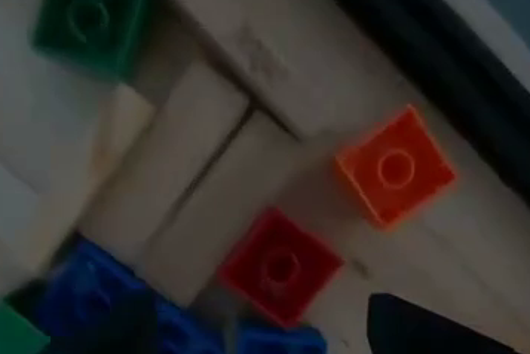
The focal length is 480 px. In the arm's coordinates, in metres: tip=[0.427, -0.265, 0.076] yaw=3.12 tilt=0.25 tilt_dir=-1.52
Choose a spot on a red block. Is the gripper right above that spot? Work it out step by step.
Red block: pixel (279, 265)
Spot straight below the gripper: (254, 257)
Offset right in the image ≈ 0.009 m
Offset up in the image ≈ -0.003 m
Image right, in the arm's axes = (cos(yaw), sin(yaw)) = (cos(3.12), sin(3.12)) = (-1.000, 0.022)
Image up, in the arm's axes = (-sin(yaw), cos(yaw)) = (-0.022, -1.000)
Move = offset right * image right + offset up * image up = 0.009 * (-1.000, 0.022) + (-0.003) * (-0.022, -1.000) = (-0.009, 0.003) m
Target = tip + move = (0.427, -0.265) + (-0.009, 0.003) = (0.418, -0.262) m
Distance to move = sqrt((-0.009)^2 + 0.003^2) = 0.009 m
Lined up (within 0.02 m)? 0.009 < 0.02, so yes
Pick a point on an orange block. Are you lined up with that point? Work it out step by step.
Orange block: pixel (391, 166)
Spot straight below the gripper: (254, 257)
Offset right in the image ≈ 0.047 m
Offset up in the image ≈ 0.032 m
Image right, in the arm's axes = (cos(yaw), sin(yaw)) = (cos(3.12), sin(3.12)) = (-1.000, 0.022)
Image up, in the arm's axes = (-sin(yaw), cos(yaw)) = (-0.022, -1.000)
Move = offset right * image right + offset up * image up = 0.047 * (-1.000, 0.022) + 0.032 * (-0.022, -1.000) = (-0.048, -0.031) m
Target = tip + move = (0.427, -0.265) + (-0.048, -0.031) = (0.379, -0.296) m
Distance to move = sqrt((-0.048)^2 + (-0.031)^2) = 0.057 m
Lined up (within 0.02 m)? 0.057 >= 0.02, so no
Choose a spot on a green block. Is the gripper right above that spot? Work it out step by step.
Green block: pixel (95, 9)
Spot straight below the gripper: (254, 257)
Offset right in the image ≈ -0.054 m
Offset up in the image ≈ 0.084 m
Image right, in the arm's axes = (cos(yaw), sin(yaw)) = (cos(3.12), sin(3.12)) = (-1.000, 0.022)
Image up, in the arm's axes = (-sin(yaw), cos(yaw)) = (-0.022, -1.000)
Move = offset right * image right + offset up * image up = -0.054 * (-1.000, 0.022) + 0.084 * (-0.022, -1.000) = (0.052, -0.085) m
Target = tip + move = (0.427, -0.265) + (0.052, -0.085) = (0.479, -0.350) m
Distance to move = sqrt(0.052^2 + (-0.085)^2) = 0.100 m
Lined up (within 0.02 m)? 0.100 >= 0.02, so no
